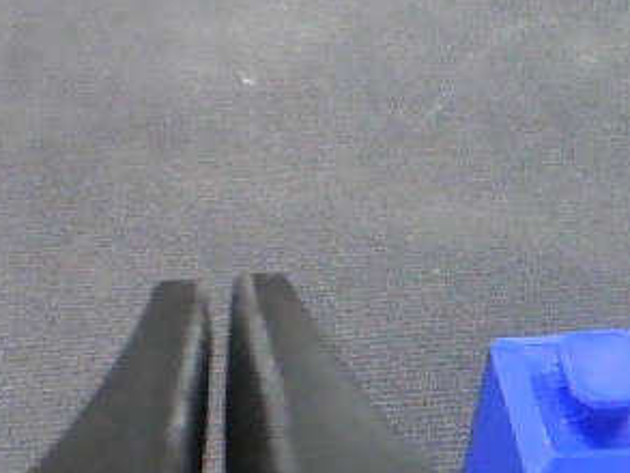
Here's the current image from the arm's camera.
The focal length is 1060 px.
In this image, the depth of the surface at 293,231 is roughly 42 cm.
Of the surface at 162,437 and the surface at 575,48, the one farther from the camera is the surface at 575,48.
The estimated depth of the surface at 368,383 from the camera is 37 cm.
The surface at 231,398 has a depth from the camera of 11 cm.
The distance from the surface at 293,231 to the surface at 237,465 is 31 cm.
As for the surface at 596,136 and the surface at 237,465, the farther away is the surface at 596,136.
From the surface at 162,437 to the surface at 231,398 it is 3 cm.
